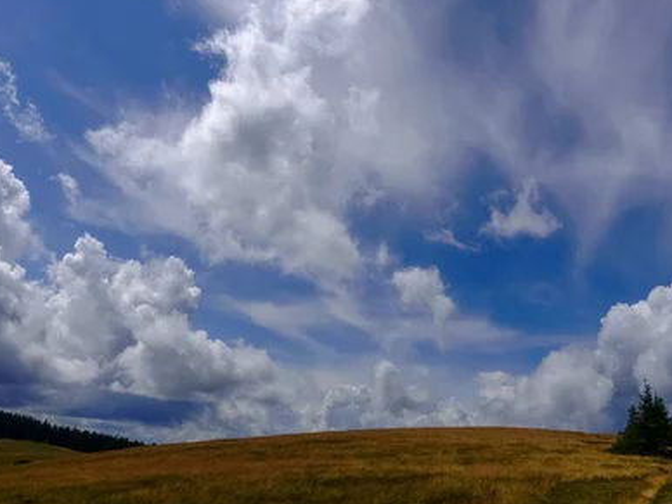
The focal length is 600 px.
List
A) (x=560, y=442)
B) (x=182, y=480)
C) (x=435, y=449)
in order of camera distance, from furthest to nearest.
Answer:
(x=560, y=442) → (x=435, y=449) → (x=182, y=480)

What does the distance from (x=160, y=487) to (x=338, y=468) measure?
10.5m

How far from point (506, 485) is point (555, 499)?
2590 mm

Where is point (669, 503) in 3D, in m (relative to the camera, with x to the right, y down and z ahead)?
(15.26, 11.54, 26.90)

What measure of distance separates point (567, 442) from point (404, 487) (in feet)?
154

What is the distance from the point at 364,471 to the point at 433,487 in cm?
777

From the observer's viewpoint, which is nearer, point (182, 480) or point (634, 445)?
point (182, 480)

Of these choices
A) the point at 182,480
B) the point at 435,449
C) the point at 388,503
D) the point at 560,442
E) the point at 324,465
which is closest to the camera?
the point at 388,503

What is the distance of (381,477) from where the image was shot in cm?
3169

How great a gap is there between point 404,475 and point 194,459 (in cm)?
2530

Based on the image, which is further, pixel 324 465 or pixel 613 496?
pixel 324 465

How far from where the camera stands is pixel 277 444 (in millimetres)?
67292

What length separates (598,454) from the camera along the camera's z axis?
5229 cm

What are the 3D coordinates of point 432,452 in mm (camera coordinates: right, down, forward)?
(7950, 16535, 49127)

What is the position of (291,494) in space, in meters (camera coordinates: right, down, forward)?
(-1.93, 10.98, 27.50)

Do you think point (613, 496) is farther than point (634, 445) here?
No

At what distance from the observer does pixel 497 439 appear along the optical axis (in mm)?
69388

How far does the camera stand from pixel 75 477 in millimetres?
41230

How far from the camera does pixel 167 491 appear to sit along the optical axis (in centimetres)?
3020

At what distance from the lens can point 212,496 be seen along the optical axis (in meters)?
28.1

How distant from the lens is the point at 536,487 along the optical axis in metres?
27.7

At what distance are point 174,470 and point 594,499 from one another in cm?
2521

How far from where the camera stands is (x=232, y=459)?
162 ft
